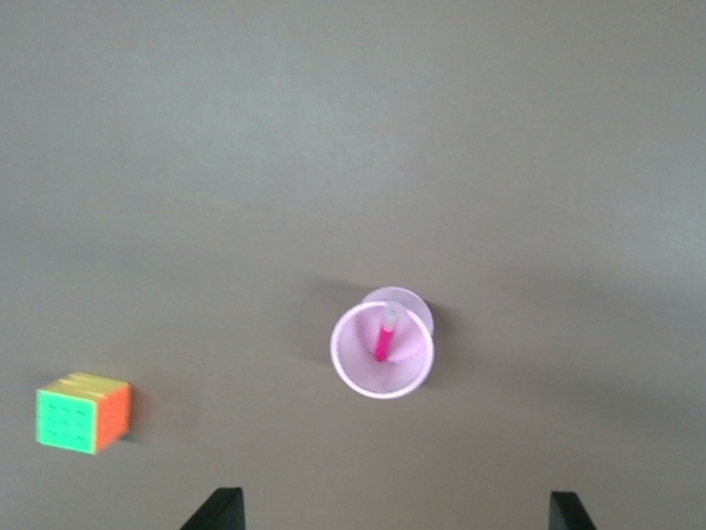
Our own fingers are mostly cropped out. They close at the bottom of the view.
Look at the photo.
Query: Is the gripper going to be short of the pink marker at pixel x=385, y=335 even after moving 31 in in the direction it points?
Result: no
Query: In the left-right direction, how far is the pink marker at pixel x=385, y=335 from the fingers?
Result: left by 0.031 m
